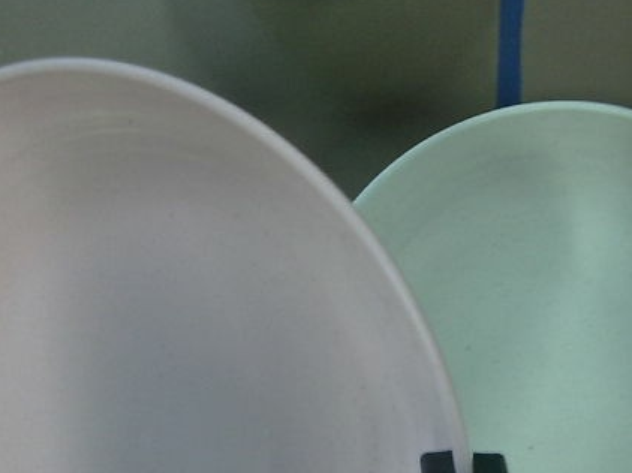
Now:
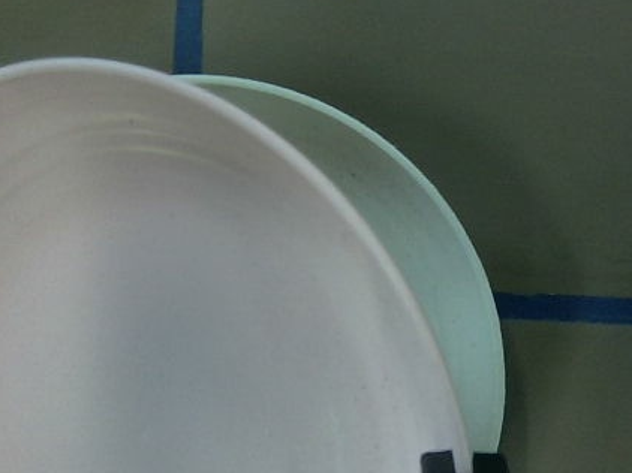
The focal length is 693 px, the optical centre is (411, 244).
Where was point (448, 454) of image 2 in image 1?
on the gripper
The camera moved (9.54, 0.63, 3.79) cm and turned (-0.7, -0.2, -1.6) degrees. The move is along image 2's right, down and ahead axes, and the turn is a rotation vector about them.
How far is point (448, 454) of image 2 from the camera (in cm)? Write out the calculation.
Match in image 1: it moves with the camera, so can't triangulate
Depth ≈ 15.8 cm
